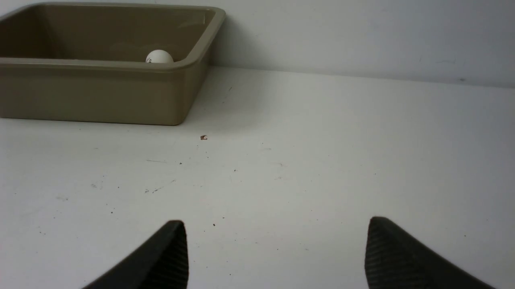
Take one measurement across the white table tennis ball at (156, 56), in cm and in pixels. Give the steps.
Actual span ~ 3.4 cm
Endpoints: (147, 56), (171, 56)
Apparent span = 171 - 147 = 24 px
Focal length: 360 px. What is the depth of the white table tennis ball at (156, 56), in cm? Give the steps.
Depth = focal length * actual span / apparent span = 360 * 3.4 / 24 = 51.0 cm
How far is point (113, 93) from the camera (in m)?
0.411
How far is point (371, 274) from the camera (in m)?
0.115
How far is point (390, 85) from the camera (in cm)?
54.3
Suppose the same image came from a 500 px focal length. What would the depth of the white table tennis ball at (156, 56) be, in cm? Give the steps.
Depth = focal length * actual span / apparent span = 500 * 3.4 / 24 = 70.8 cm
